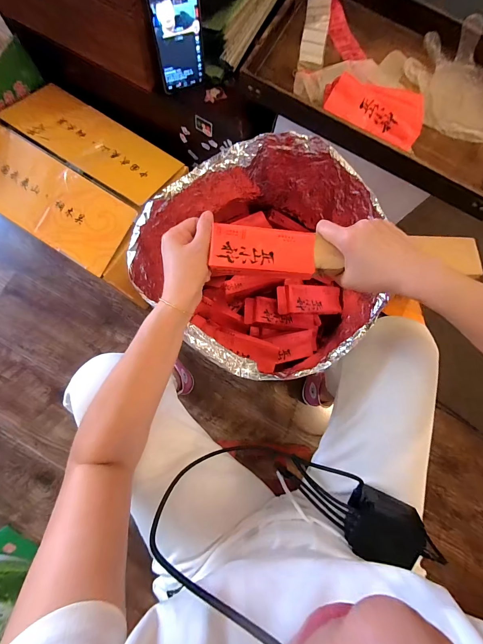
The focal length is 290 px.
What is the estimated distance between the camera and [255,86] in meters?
0.456

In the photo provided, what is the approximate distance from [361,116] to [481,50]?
0.297 metres

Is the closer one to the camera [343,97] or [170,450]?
[170,450]

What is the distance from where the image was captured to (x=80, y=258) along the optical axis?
0.560m

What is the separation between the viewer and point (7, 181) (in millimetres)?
569

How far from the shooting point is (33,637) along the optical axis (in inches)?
7.14

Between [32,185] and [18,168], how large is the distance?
0.051 metres

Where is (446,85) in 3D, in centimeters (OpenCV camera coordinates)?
(36.6, -42.3, 51.3)

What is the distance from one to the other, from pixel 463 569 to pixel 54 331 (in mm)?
1348

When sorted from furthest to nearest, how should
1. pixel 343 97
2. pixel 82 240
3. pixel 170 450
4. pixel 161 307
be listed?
pixel 82 240, pixel 343 97, pixel 170 450, pixel 161 307

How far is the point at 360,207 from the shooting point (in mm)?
450

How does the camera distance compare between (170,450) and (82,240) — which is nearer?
(170,450)

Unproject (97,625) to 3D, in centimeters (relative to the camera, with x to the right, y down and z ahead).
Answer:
(-9.9, 20.7, 19.6)

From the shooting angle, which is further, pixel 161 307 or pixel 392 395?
pixel 392 395

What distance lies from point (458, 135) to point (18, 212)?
827mm

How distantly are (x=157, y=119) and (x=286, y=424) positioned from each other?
2.670 feet

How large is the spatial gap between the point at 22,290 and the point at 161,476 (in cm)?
76.9

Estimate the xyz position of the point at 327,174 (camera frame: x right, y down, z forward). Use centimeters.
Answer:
(14.1, -24.3, 47.0)

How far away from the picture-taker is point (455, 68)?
1.703 ft

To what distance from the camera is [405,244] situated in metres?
0.312

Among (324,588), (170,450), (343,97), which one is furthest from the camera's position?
(343,97)

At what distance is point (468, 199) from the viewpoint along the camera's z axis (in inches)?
17.53

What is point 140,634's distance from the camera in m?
0.195
